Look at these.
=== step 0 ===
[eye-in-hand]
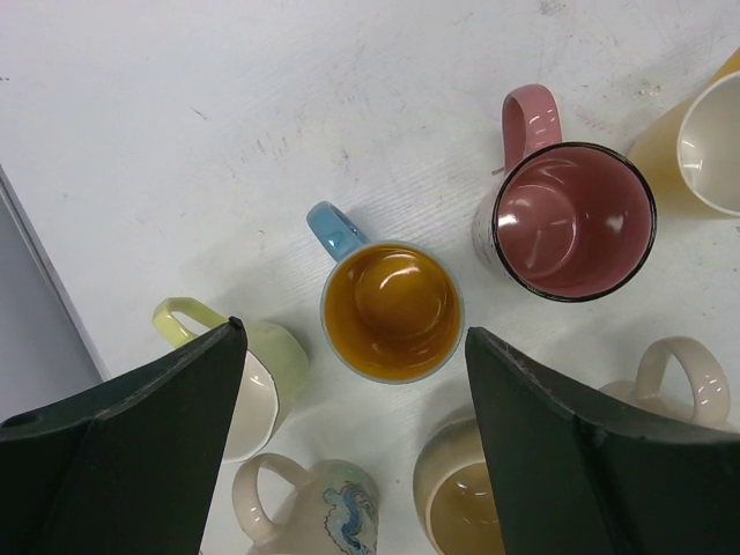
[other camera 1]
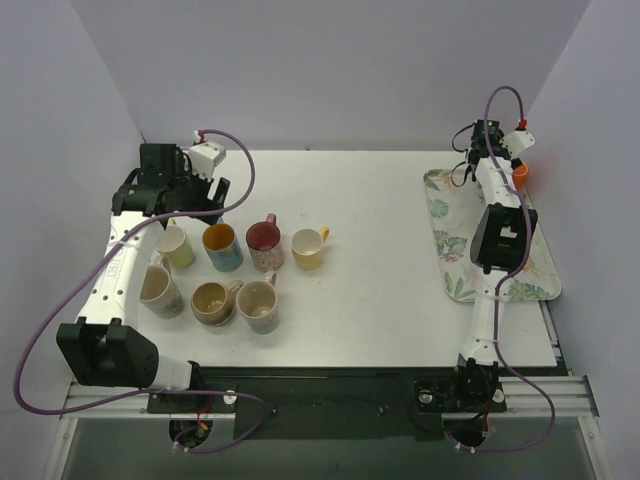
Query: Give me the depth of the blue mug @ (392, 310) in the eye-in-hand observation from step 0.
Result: 37.3 cm.
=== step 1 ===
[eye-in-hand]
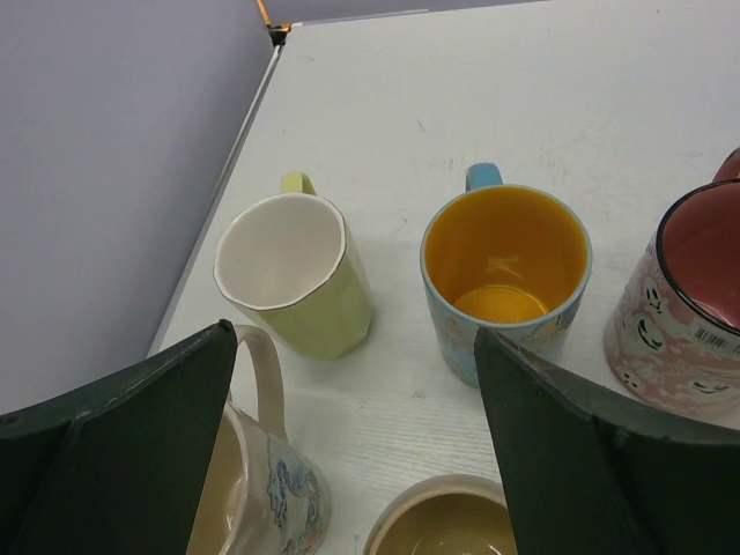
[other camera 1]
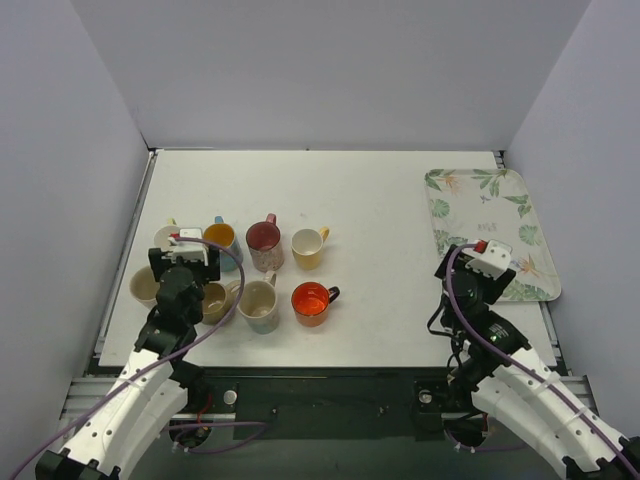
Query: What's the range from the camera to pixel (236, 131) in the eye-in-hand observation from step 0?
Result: The depth is 38.3 cm.
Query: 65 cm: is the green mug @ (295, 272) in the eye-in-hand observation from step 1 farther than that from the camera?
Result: No.
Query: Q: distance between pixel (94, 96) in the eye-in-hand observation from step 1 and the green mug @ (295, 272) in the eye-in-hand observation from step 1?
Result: Around 22.8 cm.
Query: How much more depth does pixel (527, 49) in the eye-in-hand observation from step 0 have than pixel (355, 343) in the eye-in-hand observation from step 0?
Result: I'd say 4.7 cm.
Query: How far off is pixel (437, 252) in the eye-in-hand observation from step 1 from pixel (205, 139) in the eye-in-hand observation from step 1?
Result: My estimate is 34.7 cm.
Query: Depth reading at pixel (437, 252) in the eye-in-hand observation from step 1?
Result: Around 25.6 cm.
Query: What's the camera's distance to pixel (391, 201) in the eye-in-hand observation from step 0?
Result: Approximately 37.1 cm.
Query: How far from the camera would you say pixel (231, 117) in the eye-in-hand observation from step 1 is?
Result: Depth: 53.3 cm.
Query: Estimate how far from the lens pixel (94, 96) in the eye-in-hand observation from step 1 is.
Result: Its depth is about 35.6 cm.
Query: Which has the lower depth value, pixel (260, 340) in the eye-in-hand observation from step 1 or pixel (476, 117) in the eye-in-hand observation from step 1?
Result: It looks like pixel (260, 340) in the eye-in-hand observation from step 1 is nearer.
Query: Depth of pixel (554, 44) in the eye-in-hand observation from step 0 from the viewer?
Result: Close to 34.6 cm.
